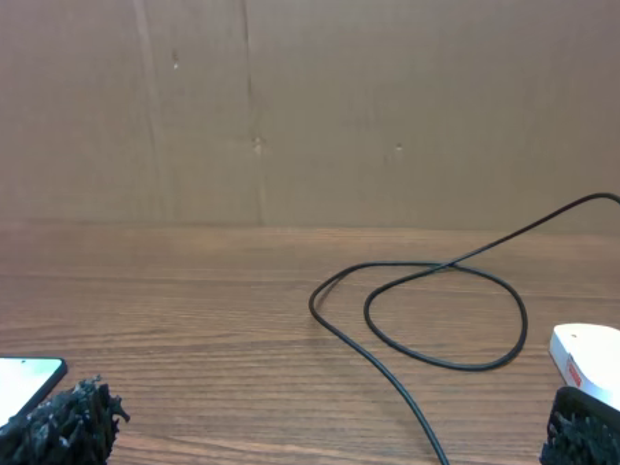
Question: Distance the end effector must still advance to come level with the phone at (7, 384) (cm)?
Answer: Around 19.9 cm.

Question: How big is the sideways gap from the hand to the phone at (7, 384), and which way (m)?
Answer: 0.262 m left.

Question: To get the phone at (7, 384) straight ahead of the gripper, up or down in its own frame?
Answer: Down.

